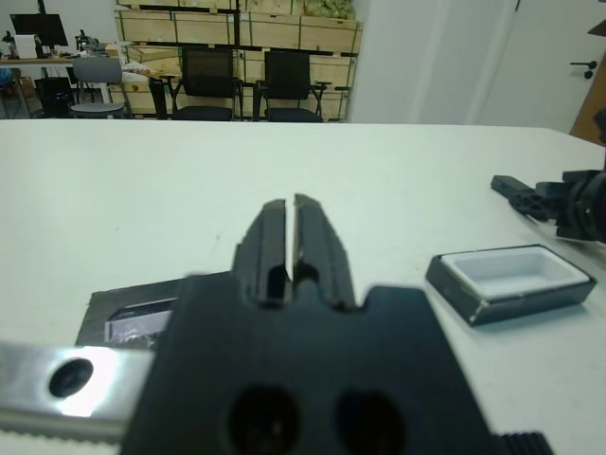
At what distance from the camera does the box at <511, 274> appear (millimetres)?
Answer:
214 mm.
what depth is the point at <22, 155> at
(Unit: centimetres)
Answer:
38.3 cm.
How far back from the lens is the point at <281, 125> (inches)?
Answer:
23.7 in.
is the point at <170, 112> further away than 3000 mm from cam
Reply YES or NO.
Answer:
NO.
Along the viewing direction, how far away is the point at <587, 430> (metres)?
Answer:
0.123 m.
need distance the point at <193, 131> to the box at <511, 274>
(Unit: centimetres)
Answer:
51.6 cm.
